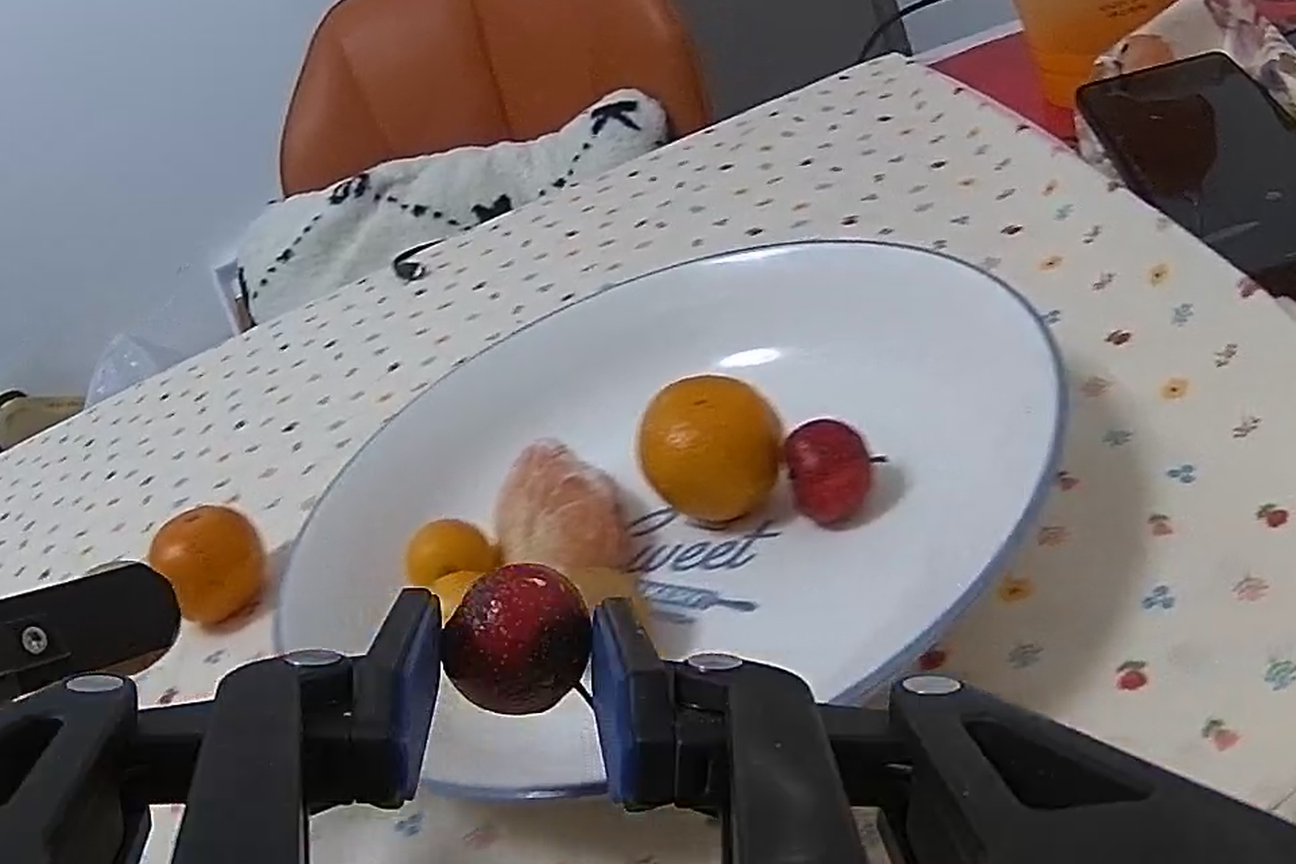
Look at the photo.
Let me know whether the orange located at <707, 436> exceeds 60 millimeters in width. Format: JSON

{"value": false}

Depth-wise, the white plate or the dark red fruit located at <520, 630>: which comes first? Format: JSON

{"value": "dark red fruit"}

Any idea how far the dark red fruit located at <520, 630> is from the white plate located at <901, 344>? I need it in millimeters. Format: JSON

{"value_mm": 178}

